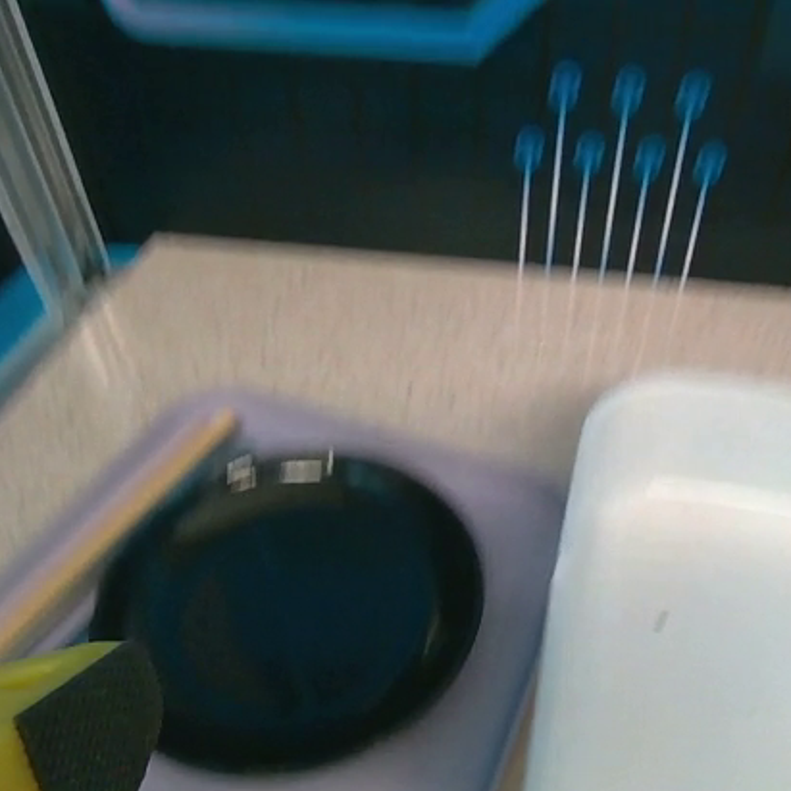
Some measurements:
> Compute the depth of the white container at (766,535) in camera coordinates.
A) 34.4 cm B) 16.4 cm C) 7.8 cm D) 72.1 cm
A) 34.4 cm
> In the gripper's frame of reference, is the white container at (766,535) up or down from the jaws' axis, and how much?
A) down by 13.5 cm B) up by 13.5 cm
A) down by 13.5 cm
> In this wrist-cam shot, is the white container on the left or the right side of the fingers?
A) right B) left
A) right
